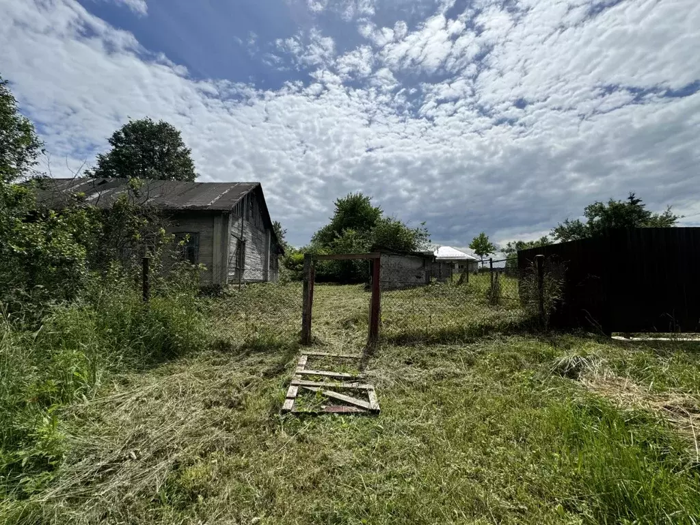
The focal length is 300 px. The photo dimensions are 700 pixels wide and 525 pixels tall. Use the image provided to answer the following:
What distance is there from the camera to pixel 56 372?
3.27m

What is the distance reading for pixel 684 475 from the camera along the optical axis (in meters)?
2.04

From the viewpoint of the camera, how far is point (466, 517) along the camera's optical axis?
187 cm

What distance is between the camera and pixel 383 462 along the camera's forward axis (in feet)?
7.93

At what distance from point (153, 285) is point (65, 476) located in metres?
4.59

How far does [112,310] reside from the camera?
4684mm

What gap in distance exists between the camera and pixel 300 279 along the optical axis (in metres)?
23.8

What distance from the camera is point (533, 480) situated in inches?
84.4

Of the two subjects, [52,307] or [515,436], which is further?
[52,307]

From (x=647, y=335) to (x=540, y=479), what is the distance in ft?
18.9

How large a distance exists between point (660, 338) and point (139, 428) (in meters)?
8.34

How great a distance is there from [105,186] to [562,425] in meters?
17.6

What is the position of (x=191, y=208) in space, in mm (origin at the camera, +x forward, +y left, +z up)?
(10797, 5679, 1950)

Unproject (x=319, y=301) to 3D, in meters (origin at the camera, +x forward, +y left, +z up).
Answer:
(11.71, 1.18, -1.50)

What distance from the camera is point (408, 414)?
10.5 ft

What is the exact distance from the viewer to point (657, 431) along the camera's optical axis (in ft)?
7.91

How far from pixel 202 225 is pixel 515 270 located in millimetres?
10688

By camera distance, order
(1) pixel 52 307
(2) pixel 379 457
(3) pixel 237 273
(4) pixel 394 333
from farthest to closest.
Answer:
(3) pixel 237 273 → (4) pixel 394 333 → (1) pixel 52 307 → (2) pixel 379 457

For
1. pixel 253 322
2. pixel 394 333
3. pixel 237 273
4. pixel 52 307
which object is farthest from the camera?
pixel 237 273

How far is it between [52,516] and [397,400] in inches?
115

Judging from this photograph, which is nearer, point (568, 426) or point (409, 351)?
point (568, 426)

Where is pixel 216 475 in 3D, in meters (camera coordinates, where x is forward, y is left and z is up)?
(2.28, 1.01, -1.61)
